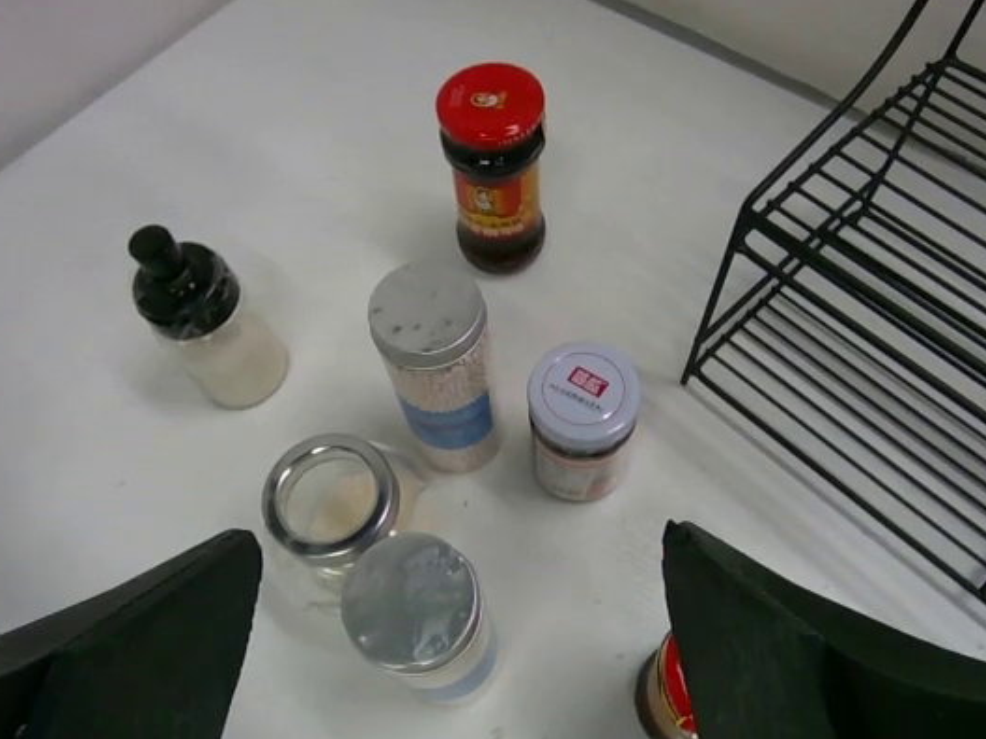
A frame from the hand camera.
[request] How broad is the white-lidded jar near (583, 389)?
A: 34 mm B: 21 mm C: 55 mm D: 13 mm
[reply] C
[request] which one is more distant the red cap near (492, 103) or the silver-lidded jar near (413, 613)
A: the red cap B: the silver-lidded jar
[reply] A
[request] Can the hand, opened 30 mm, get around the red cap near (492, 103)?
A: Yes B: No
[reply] B
